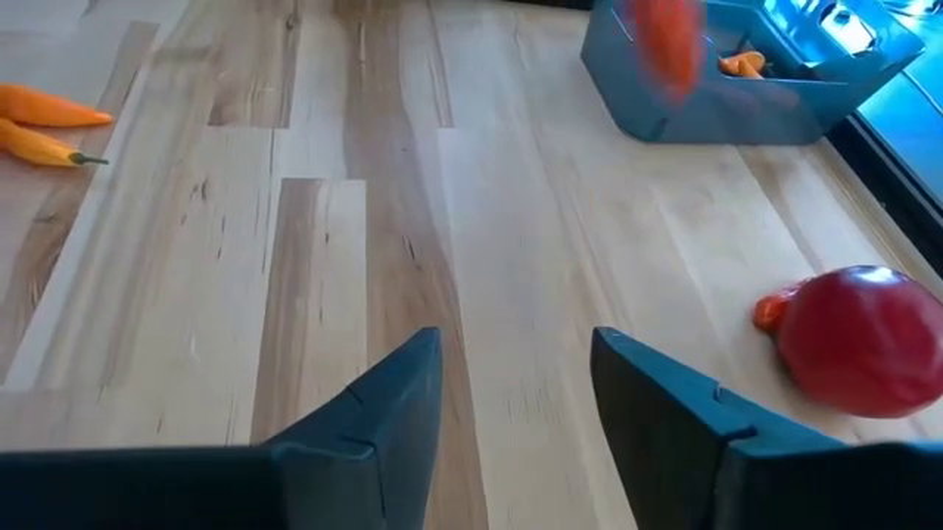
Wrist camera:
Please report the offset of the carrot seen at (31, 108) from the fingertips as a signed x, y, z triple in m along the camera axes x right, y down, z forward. -0.235, -0.098, 0.128
